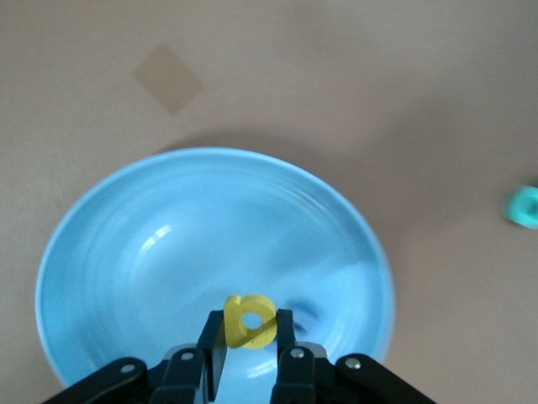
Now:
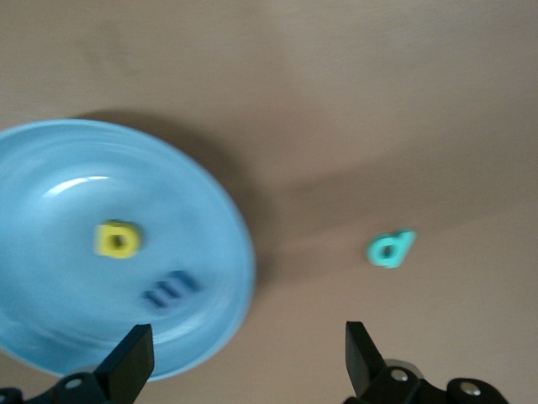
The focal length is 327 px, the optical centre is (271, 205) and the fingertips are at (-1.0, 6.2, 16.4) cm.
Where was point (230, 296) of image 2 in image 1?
[367, 305]
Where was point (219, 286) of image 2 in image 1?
[347, 300]
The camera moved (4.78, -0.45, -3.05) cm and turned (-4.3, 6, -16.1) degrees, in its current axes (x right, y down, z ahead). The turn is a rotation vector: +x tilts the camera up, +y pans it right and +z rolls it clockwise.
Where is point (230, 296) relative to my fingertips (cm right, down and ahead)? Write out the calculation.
In image 1: (367, 305)
Lens distortion: small
With the camera's turn undone = (367, 305) rotated by (4.3, -6, 16.1) degrees = (303, 294)
Disparity in x = 303 − 230 = 73 px
Pixels from centre = 303 − 271 = 32 px
Depth = (focal length × move right − pixels from centre × move ahead) ÷ disparity = (327 × 4.78 − 32 × (-3.05)) ÷ 73 = (1563.06 − (-97.6)) ÷ 73 = 1660.66 ÷ 73 = 22.7 cm
Right of the camera = (x − centre x) × depth ÷ focal length = (230 − 271) × 22.7 ÷ 327 = -2.8 cm
Down from the camera = (y − centre y) × depth ÷ focal length = (296 − 205) × 22.7 ÷ 327 = 6.3 cm
Offset = (right, down, depth) − fingertips = (-2.8, 6.3, 22.7) − (-1.0, 6.2, 16.4) = (-1.8, 0.1, 6.3) cm
Between the fingers? no
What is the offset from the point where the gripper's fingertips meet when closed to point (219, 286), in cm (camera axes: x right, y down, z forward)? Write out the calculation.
In image 1: (347, 300)
Lens distortion: small
With the camera's turn undone = (347, 300) rotated by (4.3, -6, 16.1) degrees = (286, 285)
Disparity in x = 286 − 219 = 67 px
Pixels from centre = 286 − 271 = 15 px
Depth = (focal length × move right − pixels from centre × move ahead) ÷ disparity = (327 × 4.78 − 15 × (-3.05)) ÷ 67 = (1563.06 − (-45.75)) ÷ 67 = 1608.81 ÷ 67 = 24.0 cm
Right of the camera = (x − centre x) × depth ÷ focal length = (219 − 271) × 24.0 ÷ 327 = -3.8 cm
Down from the camera = (y − centre y) × depth ÷ focal length = (286 − 205) × 24.0 ÷ 327 = 5.9 cm
Offset = (right, down, depth) − fingertips = (-3.8, 5.9, 24.0) − (-1.0, 6.2, 16.4) = (-2.8, -0.3, 7.6) cm
Between the fingers? no
